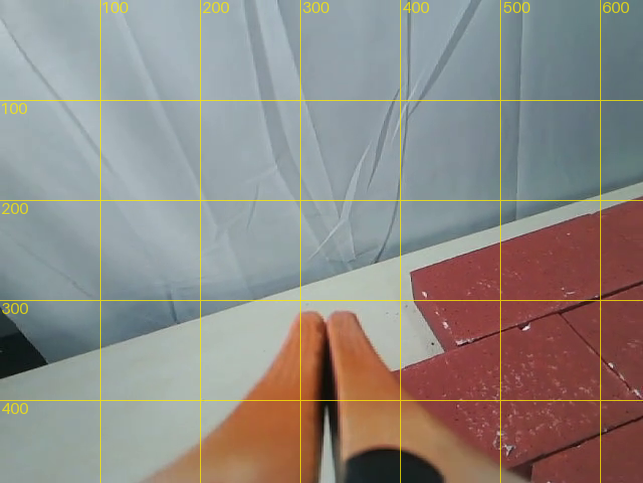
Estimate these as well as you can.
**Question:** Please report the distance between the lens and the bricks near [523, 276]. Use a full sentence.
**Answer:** The bricks near [523, 276] lies at roughly 56.8 cm from the camera.

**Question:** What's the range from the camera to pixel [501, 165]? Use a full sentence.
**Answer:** The estimated depth of pixel [501, 165] from the camera is 68.4 cm.

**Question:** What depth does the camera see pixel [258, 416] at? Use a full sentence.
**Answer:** In this image, the depth of pixel [258, 416] is roughly 7.4 cm.

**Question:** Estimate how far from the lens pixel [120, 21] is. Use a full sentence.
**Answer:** The range from the camera to pixel [120, 21] is 48.3 cm.

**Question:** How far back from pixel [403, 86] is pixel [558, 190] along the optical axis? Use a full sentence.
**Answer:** From the camera, pixel [558, 190] is more distant than pixel [403, 86] by 14.7 cm.

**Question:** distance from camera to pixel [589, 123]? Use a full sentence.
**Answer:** Pixel [589, 123] lies at roughly 67.7 cm from the camera.

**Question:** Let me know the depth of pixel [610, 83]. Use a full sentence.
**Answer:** Relative to the camera, pixel [610, 83] sits at a depth of 64.9 cm.

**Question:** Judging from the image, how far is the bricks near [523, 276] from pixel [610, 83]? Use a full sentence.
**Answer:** In the real scene, the bricks near [523, 276] and pixel [610, 83] are separated by 29.3 cm, point to point.

